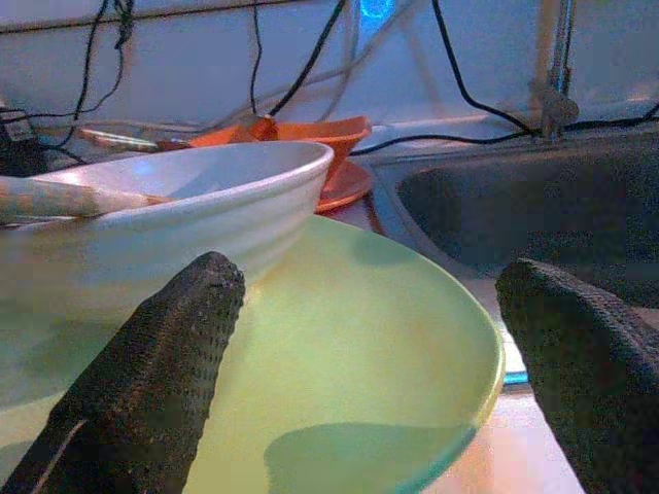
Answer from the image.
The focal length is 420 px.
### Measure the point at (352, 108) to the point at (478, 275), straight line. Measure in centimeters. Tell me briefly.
roughly 38.0 centimeters

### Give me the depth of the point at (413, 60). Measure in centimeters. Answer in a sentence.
The camera is 50.8 centimeters from the point at (413, 60).

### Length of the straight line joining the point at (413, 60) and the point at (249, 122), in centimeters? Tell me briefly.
Somewhere around 21.7 centimeters.

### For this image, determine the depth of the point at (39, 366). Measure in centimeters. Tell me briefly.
Around 15.7 centimeters.

